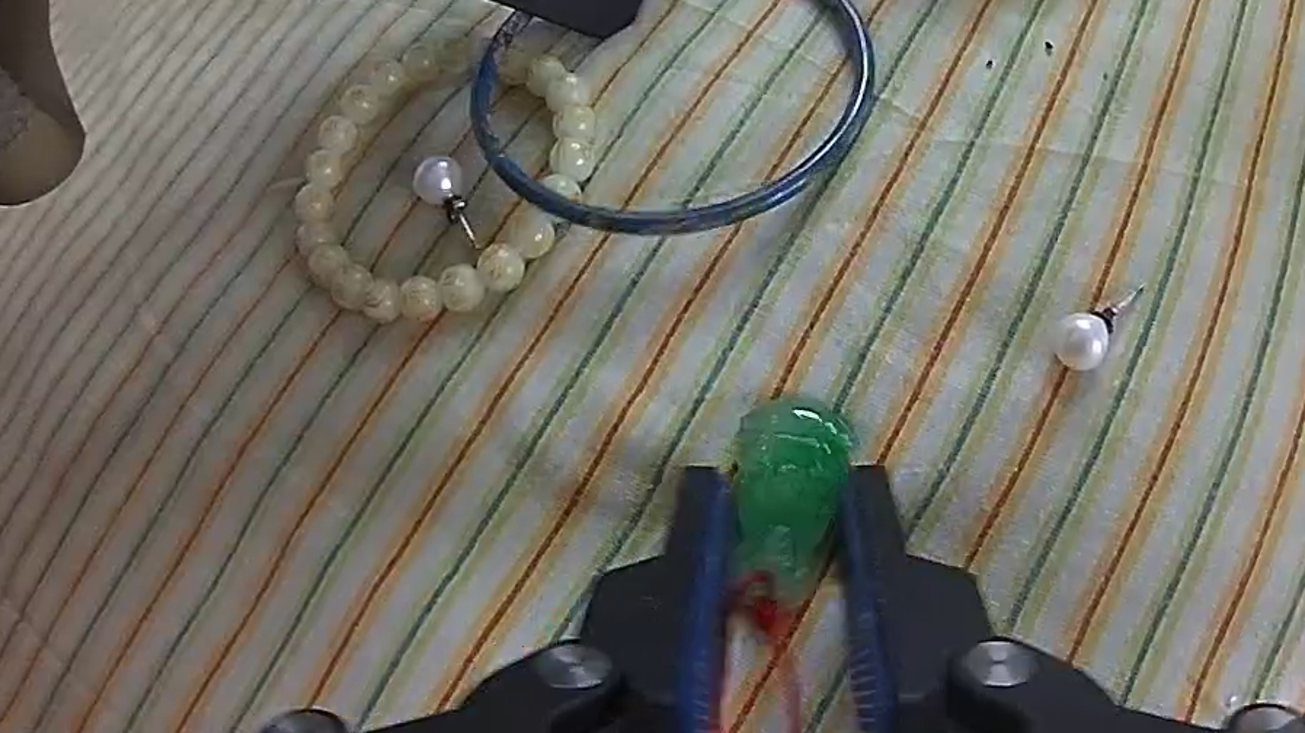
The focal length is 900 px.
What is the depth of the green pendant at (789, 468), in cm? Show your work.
Physical size ≈ 2.7 cm
Opposite edges: (765, 592), (804, 399)
Size in the image = √((804 − 765)² + (592 − 399)²) = 197 px
Depth = focal length × physical size ÷ size in the image = 900 × 2.7 ÷ 197 = 12.3 cm
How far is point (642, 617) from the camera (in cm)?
8.7
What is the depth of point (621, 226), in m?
0.142
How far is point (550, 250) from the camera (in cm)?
14.2
